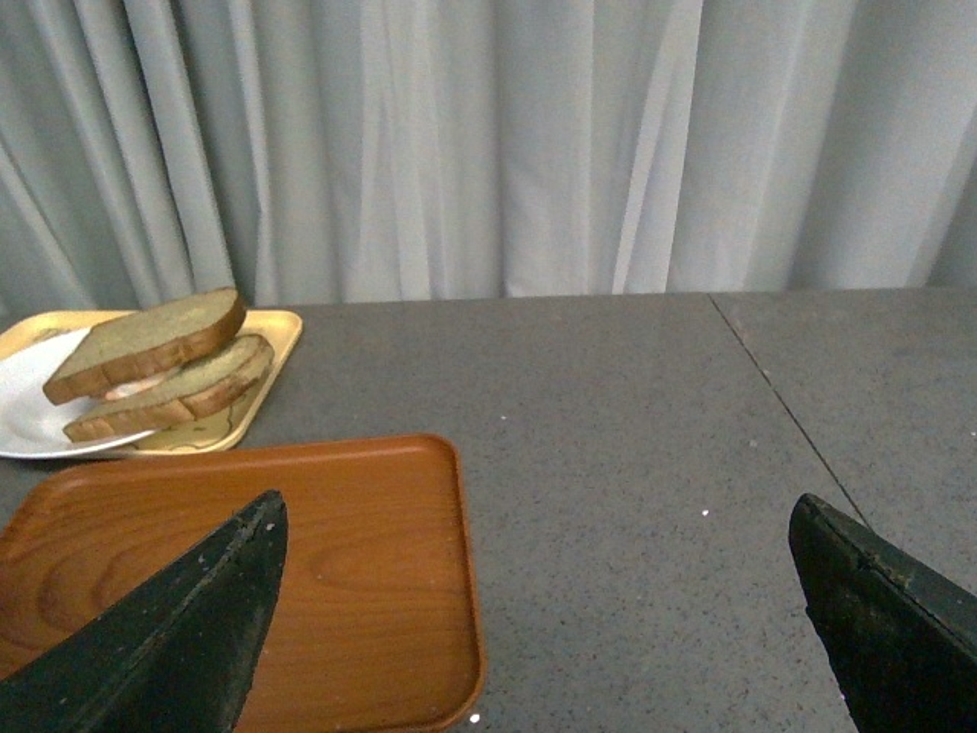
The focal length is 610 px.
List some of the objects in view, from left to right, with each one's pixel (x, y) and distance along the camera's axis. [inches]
white plate: [31, 426]; 20.2 in
bread slice: [147, 342]; 18.7 in
bread slice: [205, 387]; 17.8 in
yellow tray: [281, 329]; 25.0 in
white curtain: [284, 151]; 24.0 in
brown wooden tray: [376, 626]; 13.7 in

